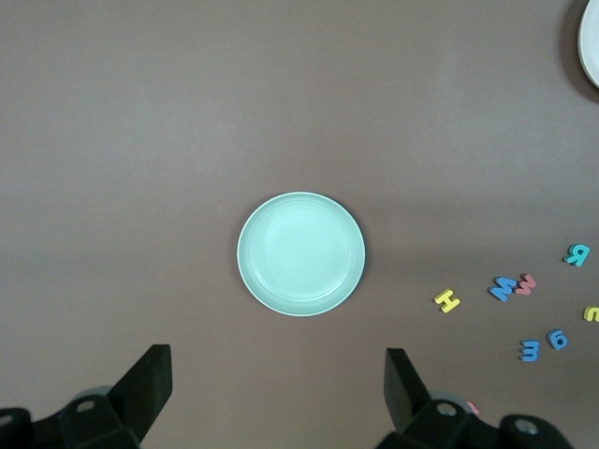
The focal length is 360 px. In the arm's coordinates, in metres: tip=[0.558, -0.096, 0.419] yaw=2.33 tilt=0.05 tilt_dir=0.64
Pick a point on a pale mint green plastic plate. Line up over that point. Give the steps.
Pale mint green plastic plate: at (300, 247)
Going straight down, the gripper lands at: (297, 231)
Gap right in the image ≈ 0.004 m
Gap up in the image ≈ -0.026 m
Image right, in the arm's axes = (cos(yaw), sin(yaw)) = (cos(2.33), sin(2.33)) = (-0.688, 0.725)
Image up, in the arm's axes = (-sin(yaw), cos(yaw)) = (-0.725, -0.688)
Move = gap right · image right + gap up · image up = 0.004 · (-0.688, 0.725) + (-0.026) · (-0.725, -0.688) = (0.016, 0.021) m
Goal = tip + move = (0.558, -0.096) + (0.016, 0.021) = (0.574, -0.075) m
Length of the move = √(0.016² + 0.021²) = 0.026 m
Lined up before the move (within 0.02 m)? 0.026 ≥ 0.02, so no
